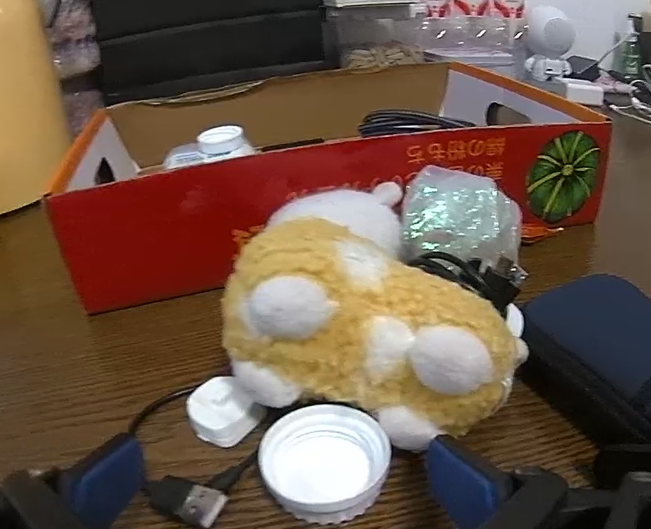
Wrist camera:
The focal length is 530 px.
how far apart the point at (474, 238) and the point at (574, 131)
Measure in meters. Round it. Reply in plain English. The direct distance between the point at (474, 238) and the point at (574, 131) works out to 0.12 metres.
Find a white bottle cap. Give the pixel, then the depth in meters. (323, 472), 0.15 metres
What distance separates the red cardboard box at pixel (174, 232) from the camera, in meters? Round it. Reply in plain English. The range from the camera to the red cardboard box at pixel (174, 232) is 0.25 metres.
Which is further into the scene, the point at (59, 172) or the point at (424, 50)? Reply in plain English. Measured from the camera, the farther of the point at (59, 172) and the point at (424, 50) is the point at (424, 50).
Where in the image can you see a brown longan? I can't answer that: there isn't a brown longan in the photo.
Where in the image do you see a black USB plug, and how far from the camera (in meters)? (188, 504), 0.14 metres
